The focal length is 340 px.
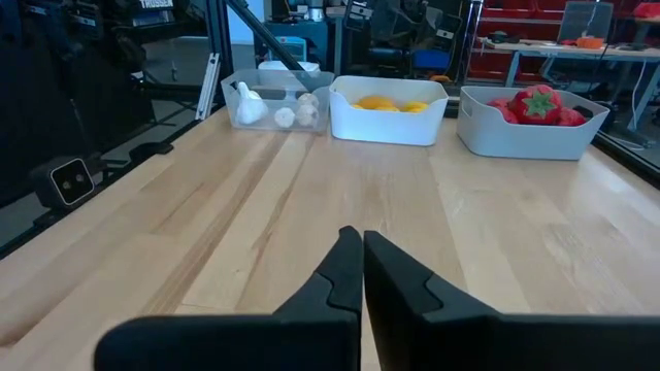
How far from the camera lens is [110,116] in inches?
94.88

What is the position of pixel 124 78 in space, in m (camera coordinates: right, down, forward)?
(-0.476, -0.246, 0.758)

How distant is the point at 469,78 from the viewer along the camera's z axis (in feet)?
11.899

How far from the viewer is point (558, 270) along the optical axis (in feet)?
1.018

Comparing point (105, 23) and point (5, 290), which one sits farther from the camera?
point (105, 23)

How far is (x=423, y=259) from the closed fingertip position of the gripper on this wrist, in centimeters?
22.9

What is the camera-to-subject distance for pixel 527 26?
344.1 cm

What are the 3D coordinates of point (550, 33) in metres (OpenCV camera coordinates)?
(2.238, -1.571, 3.395)

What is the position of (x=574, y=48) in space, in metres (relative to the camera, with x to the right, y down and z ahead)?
(2.059, -1.167, 2.804)

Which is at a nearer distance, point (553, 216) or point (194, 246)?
point (194, 246)

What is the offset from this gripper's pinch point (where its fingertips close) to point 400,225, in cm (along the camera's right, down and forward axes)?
(6.5, 2.4, 25.7)

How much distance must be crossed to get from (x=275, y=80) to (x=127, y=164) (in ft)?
1.064

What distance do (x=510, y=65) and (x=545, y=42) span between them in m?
0.396

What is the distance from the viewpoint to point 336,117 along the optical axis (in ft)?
1.839

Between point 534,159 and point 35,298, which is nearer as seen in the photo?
point 35,298

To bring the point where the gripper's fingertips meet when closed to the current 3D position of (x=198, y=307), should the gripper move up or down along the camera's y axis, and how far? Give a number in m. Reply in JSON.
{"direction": "down", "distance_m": 0.077}

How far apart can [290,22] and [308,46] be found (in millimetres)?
266

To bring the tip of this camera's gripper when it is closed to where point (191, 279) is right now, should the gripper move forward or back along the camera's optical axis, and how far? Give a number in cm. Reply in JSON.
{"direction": "forward", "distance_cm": 17.8}

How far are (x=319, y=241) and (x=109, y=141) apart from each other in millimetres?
2657

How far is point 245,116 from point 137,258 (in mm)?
342

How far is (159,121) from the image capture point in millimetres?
2920

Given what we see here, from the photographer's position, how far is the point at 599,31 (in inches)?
125.29

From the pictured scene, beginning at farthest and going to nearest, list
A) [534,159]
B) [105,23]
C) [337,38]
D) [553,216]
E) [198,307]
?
[337,38]
[105,23]
[534,159]
[553,216]
[198,307]

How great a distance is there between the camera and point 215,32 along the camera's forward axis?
0.679 metres

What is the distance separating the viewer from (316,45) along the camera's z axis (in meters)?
2.581

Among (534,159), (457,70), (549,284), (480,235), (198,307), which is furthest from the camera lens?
(457,70)

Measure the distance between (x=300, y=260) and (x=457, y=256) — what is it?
0.498 feet
